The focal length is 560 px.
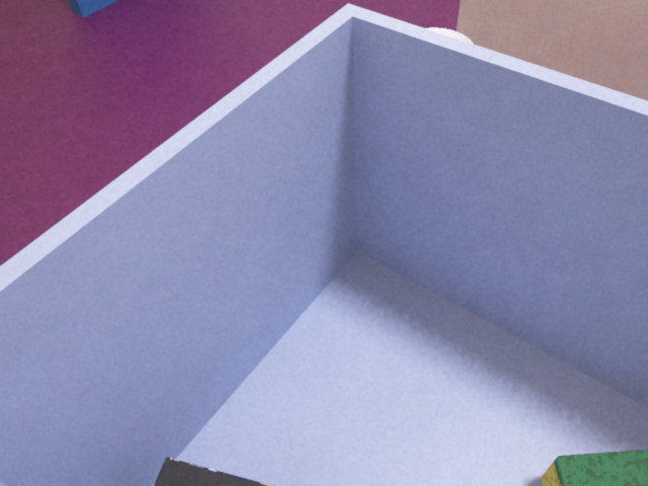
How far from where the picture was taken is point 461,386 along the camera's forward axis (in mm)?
404

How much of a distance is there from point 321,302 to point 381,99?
179mm

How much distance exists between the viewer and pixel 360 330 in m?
0.44

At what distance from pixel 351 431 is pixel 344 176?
179 millimetres

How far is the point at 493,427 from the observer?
0.38 m

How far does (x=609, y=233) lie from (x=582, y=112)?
3.00 inches

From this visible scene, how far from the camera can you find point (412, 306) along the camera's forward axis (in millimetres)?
448

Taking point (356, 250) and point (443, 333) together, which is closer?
point (443, 333)

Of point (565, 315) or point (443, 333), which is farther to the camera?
point (443, 333)

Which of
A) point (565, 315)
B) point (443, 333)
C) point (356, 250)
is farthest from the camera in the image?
point (356, 250)

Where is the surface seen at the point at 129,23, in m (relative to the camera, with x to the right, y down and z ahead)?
(-0.777, -0.875, 2.250)

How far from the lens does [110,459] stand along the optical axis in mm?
319

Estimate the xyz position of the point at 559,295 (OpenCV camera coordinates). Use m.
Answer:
(0.155, 0.034, 0.365)

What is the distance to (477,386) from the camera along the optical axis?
40.3cm

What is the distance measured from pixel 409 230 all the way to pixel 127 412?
229 mm

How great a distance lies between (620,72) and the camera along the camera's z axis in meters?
0.65

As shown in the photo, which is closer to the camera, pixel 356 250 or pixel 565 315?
pixel 565 315

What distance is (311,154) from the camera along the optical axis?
0.35 meters

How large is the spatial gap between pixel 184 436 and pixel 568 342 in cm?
27.3

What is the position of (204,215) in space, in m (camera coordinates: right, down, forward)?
(-0.062, -0.014, 0.289)

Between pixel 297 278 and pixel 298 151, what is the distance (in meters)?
0.11

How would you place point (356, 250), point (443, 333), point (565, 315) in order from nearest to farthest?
point (565, 315) → point (443, 333) → point (356, 250)

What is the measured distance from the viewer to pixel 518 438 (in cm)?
37.8
